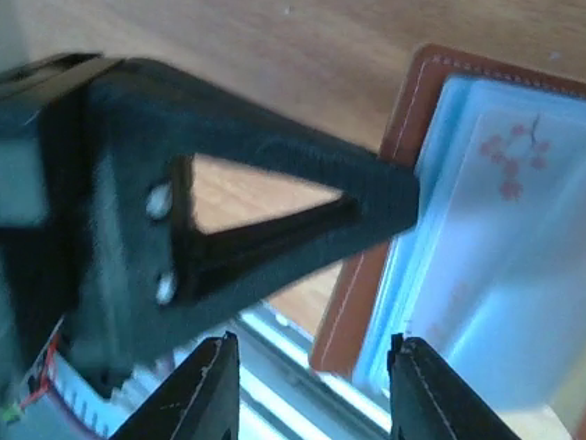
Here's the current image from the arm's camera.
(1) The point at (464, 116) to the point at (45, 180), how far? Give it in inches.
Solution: My estimate is 3.6 inches.
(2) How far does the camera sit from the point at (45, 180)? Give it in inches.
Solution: About 3.6 inches.
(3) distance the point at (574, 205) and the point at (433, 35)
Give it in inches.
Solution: Looks like 3.1 inches.
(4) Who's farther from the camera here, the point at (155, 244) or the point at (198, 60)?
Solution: I think the point at (198, 60).
